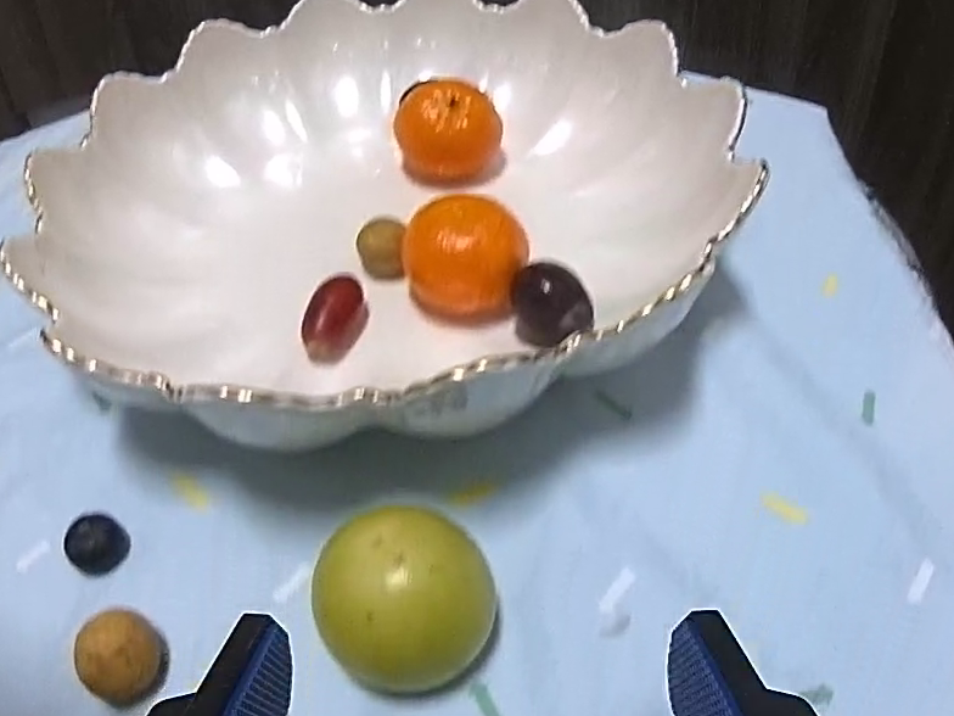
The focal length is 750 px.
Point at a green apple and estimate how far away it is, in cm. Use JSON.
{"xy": [405, 599], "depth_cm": 17.2}
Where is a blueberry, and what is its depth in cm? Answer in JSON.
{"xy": [96, 542], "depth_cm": 21.8}
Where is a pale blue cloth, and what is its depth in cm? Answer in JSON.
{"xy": [772, 442], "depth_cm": 23.7}
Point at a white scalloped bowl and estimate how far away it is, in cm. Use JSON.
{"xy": [175, 223], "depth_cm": 31.1}
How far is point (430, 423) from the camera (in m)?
0.202
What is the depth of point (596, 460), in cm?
23.8
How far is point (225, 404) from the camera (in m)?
0.177
